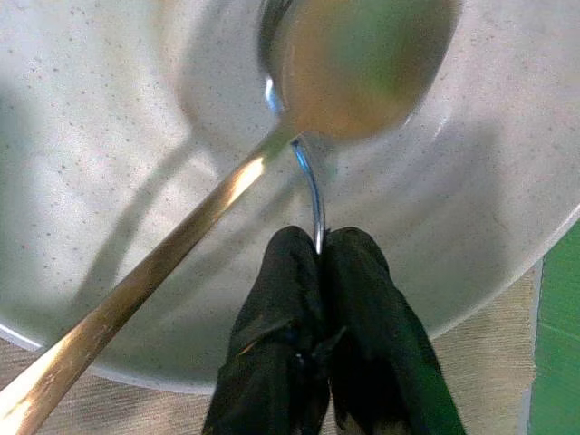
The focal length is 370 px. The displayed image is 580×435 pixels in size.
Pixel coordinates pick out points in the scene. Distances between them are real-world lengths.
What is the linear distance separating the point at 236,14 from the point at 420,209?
0.302 ft

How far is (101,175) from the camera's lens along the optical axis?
10.7cm

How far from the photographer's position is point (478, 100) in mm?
133

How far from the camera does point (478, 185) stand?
13.5cm

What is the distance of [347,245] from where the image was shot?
0.280 ft

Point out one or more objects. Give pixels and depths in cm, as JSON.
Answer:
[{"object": "spoon", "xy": [317, 207], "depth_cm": 10.8}]

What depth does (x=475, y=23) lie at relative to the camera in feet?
0.403

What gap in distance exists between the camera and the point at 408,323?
0.215ft

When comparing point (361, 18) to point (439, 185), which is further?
point (439, 185)

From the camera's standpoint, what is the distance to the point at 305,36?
0.358 feet

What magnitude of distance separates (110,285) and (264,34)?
0.088m

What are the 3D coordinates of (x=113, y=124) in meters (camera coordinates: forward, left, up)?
(0.108, 0.052, 0.026)

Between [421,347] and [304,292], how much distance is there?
0.89 inches

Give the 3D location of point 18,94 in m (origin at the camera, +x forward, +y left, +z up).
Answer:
(0.098, 0.073, 0.032)

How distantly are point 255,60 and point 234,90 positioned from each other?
11 millimetres

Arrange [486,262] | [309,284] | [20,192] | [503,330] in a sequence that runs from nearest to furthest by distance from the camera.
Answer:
[309,284] → [20,192] → [486,262] → [503,330]

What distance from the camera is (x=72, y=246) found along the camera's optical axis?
104 mm

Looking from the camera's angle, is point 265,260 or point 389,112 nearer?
point 265,260
